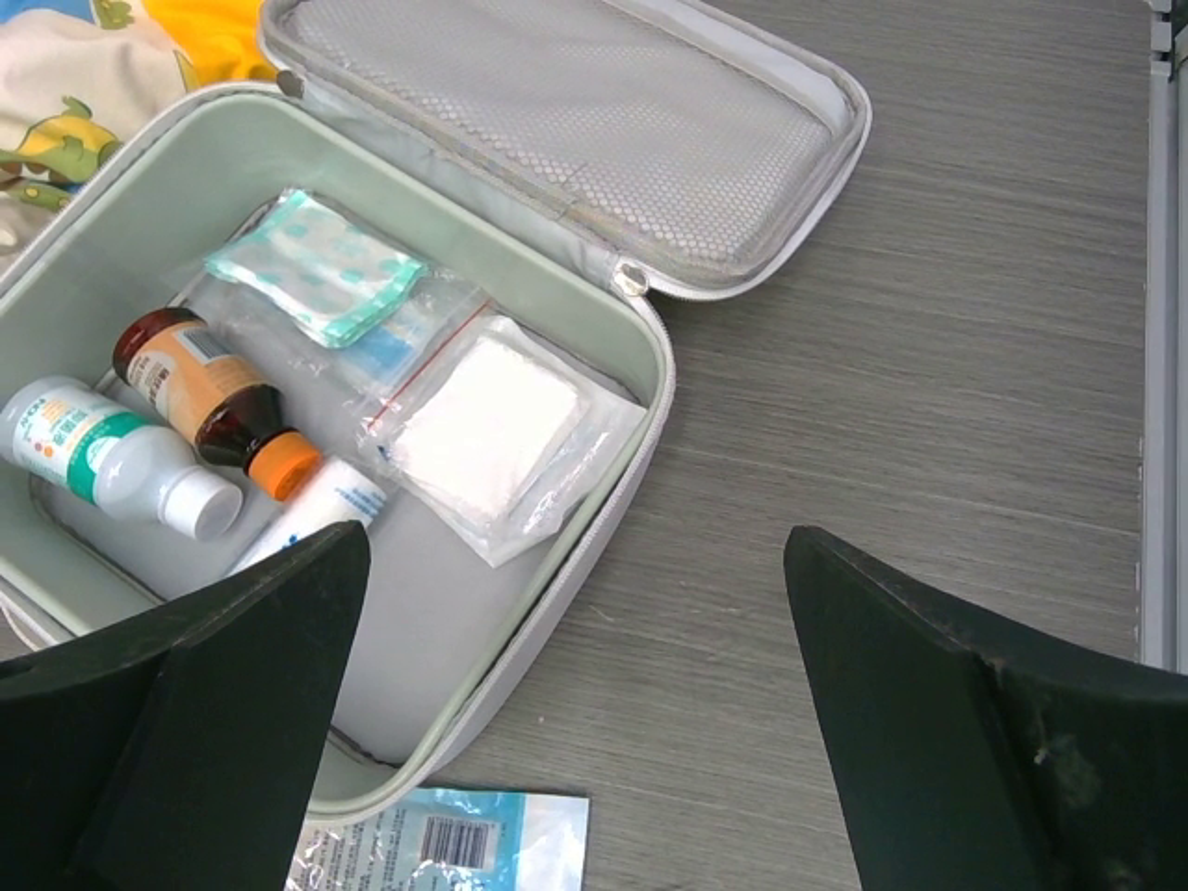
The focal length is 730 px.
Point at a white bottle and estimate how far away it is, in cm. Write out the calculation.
Location: (103, 455)
Edge pixels: (96, 508), (143, 415)
Apparent size = sqrt((143 - 96)^2 + (508 - 415)^2) = 104 px
Actual size: about 4.4 cm
Depth = focal length * actual size / apparent size = 730 * 4.4 / 104 = 30.9 cm
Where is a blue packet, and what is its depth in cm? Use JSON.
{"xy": [446, 845], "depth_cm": 29.9}
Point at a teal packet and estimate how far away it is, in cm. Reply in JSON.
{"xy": [316, 270], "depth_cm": 34.8}
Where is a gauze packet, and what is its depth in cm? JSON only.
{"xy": [492, 427], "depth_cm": 33.0}
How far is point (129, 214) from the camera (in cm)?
31.5
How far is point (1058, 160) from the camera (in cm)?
39.6
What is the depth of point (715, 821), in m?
0.311
